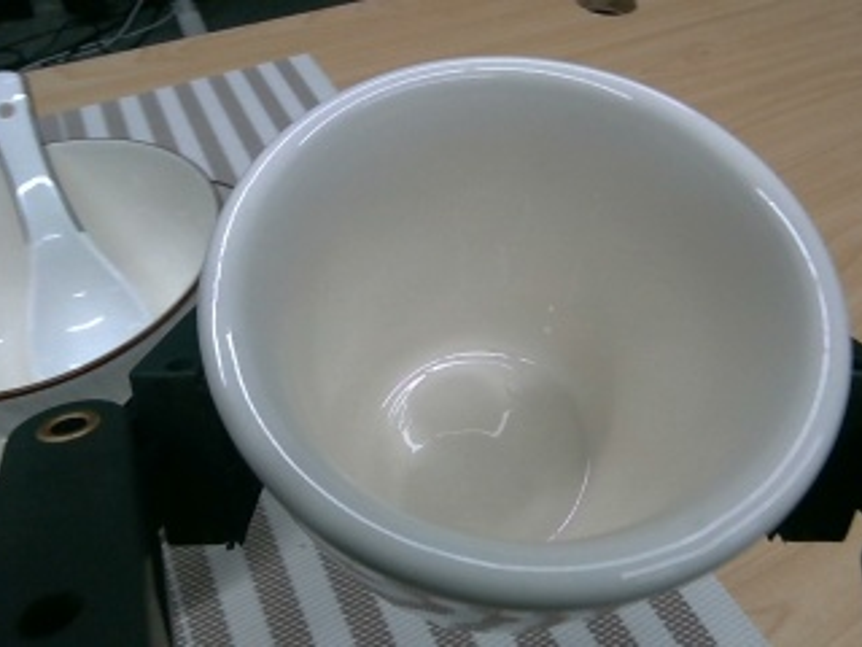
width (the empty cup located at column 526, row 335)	81 millimetres
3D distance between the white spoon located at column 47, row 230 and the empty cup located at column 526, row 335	192 millimetres
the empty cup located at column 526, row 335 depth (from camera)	121 millimetres
